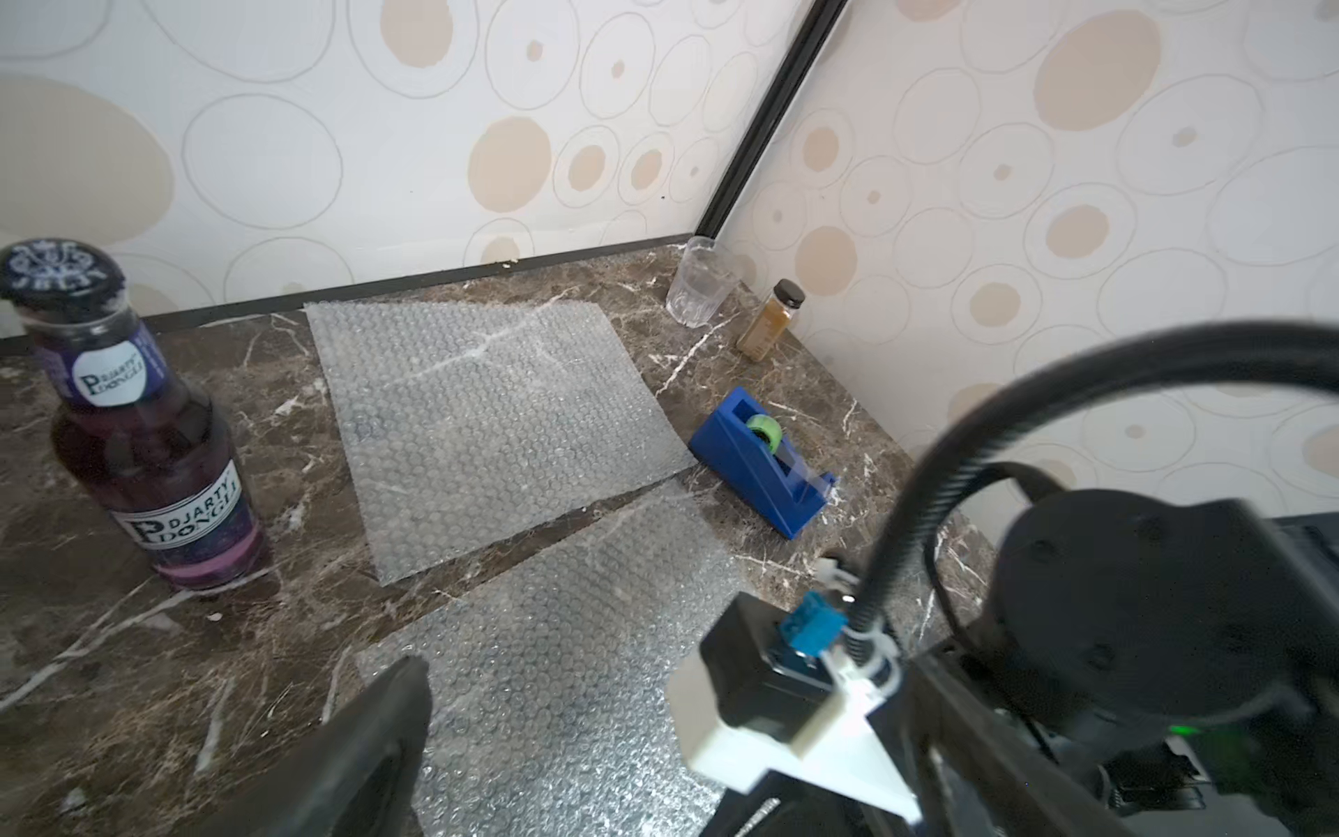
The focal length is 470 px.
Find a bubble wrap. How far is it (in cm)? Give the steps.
Location: (499, 413)
Opposite edges: (344, 446), (620, 342)
Span in the image = √((620 - 344)² + (446 - 342)²) = 295 px
Real span ≈ 30.2 cm
Depth = focal length · real span / span in the image = 470 · 30.2 / 295 = 48.1 cm
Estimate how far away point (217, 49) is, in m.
0.31
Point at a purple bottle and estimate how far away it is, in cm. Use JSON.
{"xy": [141, 440], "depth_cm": 19.2}
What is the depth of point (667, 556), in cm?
43.9
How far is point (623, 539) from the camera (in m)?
0.43
